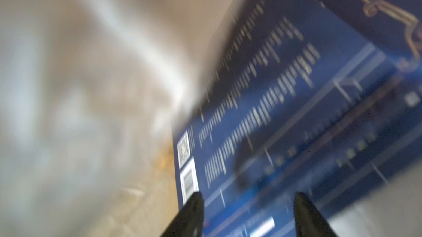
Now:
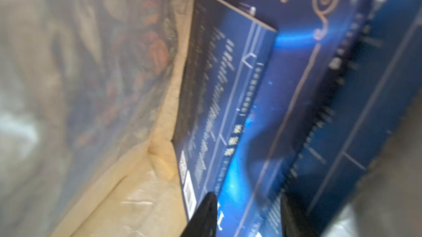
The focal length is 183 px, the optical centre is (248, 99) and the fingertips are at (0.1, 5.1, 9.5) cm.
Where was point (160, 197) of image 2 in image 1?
[153, 188]
